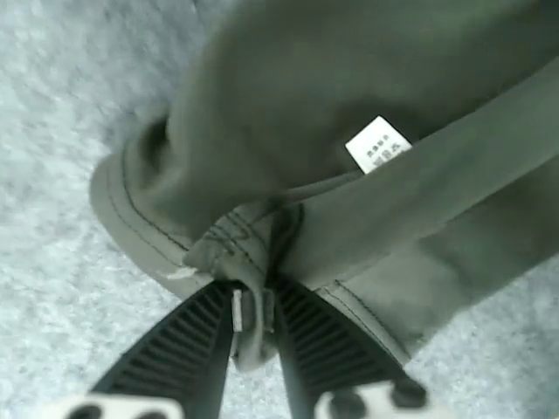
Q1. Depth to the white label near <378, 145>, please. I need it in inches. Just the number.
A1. 5.8

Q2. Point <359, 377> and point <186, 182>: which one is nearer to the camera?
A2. point <359, 377>

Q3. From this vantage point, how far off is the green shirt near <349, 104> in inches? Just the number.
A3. 5.6

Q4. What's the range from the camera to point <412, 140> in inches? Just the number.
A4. 5.9

